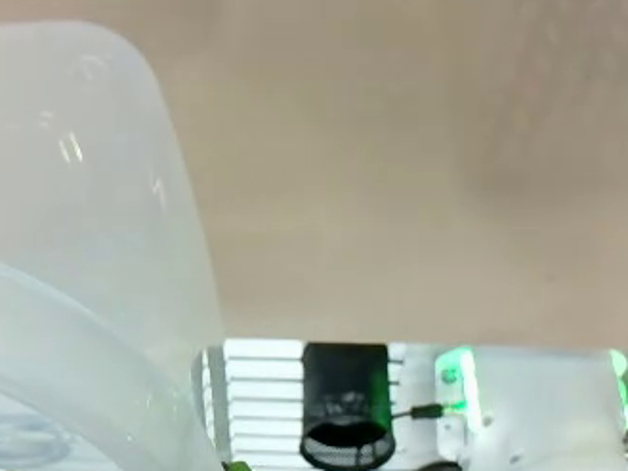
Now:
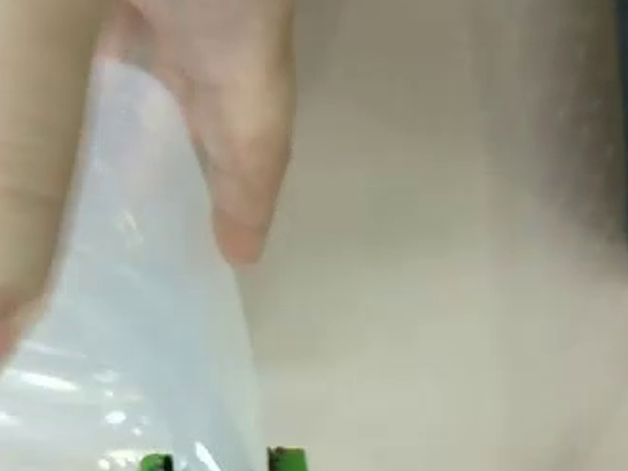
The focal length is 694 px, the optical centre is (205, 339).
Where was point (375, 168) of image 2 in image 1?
out of view
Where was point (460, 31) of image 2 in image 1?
out of view
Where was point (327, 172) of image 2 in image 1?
out of view
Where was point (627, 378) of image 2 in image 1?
[594, 53]
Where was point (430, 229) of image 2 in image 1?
out of view
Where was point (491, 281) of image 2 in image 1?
out of view
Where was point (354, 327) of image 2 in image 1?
out of view
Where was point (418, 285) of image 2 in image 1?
out of view
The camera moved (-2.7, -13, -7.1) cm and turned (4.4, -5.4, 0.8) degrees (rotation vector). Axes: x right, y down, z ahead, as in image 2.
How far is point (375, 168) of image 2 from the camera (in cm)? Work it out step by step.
In image 1: out of view, so can't triangulate
Depth by eye: about 26.5 cm
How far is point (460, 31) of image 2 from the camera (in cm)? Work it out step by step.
In image 1: out of view, so can't triangulate
Depth by eye: about 22.0 cm
